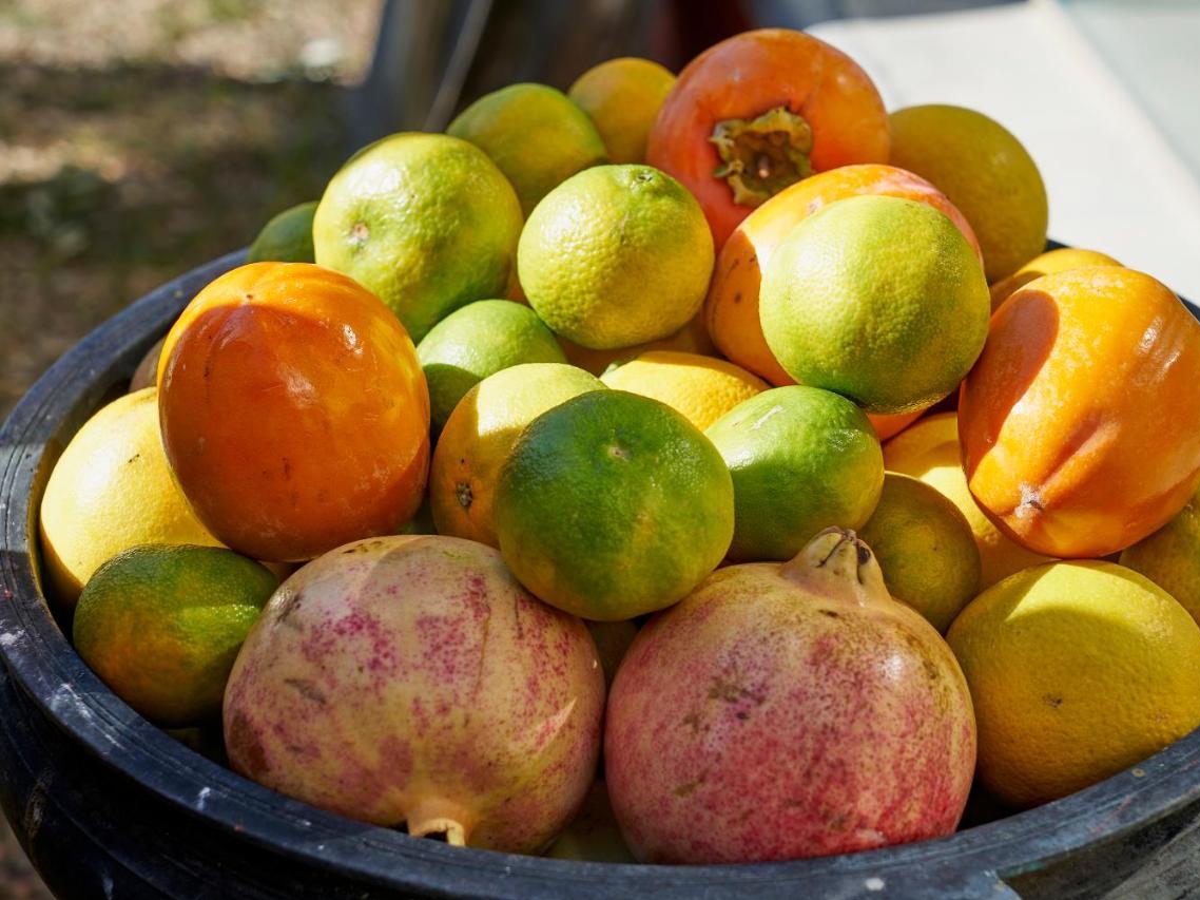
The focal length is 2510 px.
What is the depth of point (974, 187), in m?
0.738
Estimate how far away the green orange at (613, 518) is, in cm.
59.2
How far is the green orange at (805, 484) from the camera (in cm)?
62.7
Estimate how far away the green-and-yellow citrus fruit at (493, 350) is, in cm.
67.8
